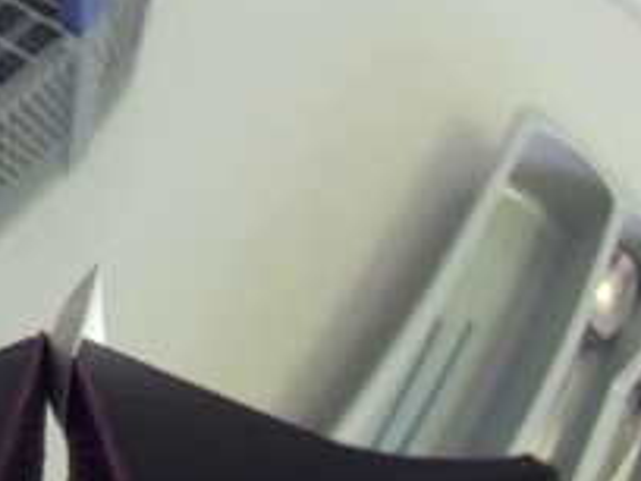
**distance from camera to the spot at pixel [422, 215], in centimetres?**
Its depth is about 44.4cm.

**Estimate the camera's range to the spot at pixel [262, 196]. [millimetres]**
That's 408mm.

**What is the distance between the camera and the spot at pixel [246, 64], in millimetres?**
That's 446mm.

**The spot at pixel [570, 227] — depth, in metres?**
The depth is 0.461m.

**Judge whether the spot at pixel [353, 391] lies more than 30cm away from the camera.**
yep

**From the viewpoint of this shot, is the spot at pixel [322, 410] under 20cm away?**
nope

